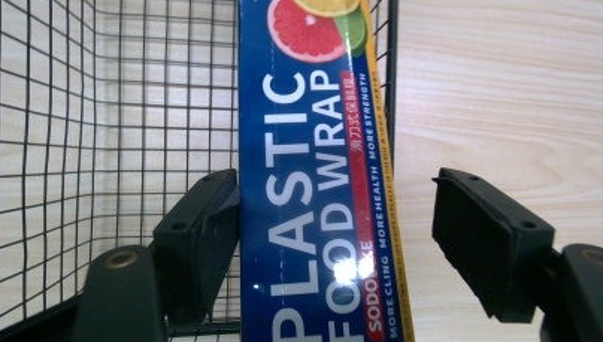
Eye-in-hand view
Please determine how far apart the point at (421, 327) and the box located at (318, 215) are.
176 mm
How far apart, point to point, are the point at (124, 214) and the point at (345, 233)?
151 mm
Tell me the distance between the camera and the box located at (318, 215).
98 mm
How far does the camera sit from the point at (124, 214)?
191 mm
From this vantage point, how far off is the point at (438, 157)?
221 mm
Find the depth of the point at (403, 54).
215 mm
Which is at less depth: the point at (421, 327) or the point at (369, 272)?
the point at (369, 272)
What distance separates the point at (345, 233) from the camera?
97 mm
